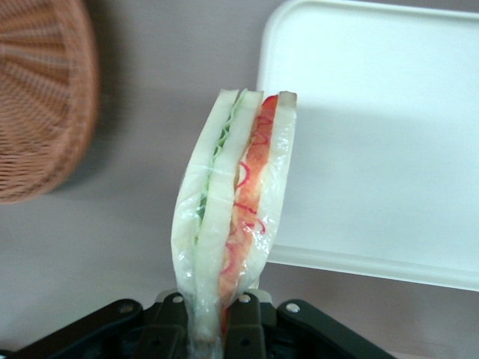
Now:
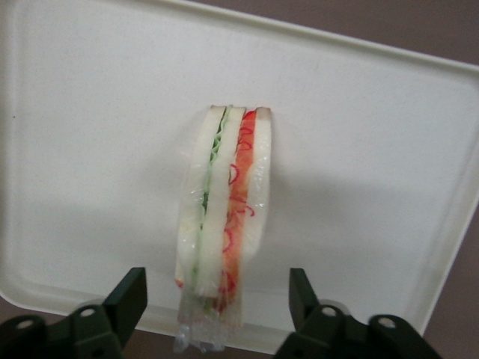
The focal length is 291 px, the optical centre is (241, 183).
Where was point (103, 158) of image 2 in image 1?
[338, 147]
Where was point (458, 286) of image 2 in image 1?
out of view
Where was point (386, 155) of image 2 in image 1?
out of view
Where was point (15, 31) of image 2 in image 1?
[278, 51]
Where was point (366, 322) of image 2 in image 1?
on the gripper
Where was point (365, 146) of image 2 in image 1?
out of view
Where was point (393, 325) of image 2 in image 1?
on the gripper
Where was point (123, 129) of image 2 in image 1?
[359, 123]
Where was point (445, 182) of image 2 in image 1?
out of view
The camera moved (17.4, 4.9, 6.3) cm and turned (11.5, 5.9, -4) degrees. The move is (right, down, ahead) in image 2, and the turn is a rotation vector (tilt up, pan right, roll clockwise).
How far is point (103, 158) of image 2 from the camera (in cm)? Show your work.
Match in image 1: (338, 147)
Lens distortion: small
With the camera's turn undone = (338, 147) rotated by (-11.5, -5.9, 4) degrees = (306, 211)
Shift in x = 306 − 103 = 203 px
Pixels from centre = 306 − 241 = 65 px
Depth = (focal length × move right − pixels from centre × move ahead) / shift = (291 × 17.4 − 65 × 6.3) / 203 = (5063.4 − 409.5) / 203 = 4653.9 / 203 = 22.9 cm
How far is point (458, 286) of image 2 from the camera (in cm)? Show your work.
Match in image 1: out of view, so can't triangulate
Depth by eye ≈ 24.6 cm
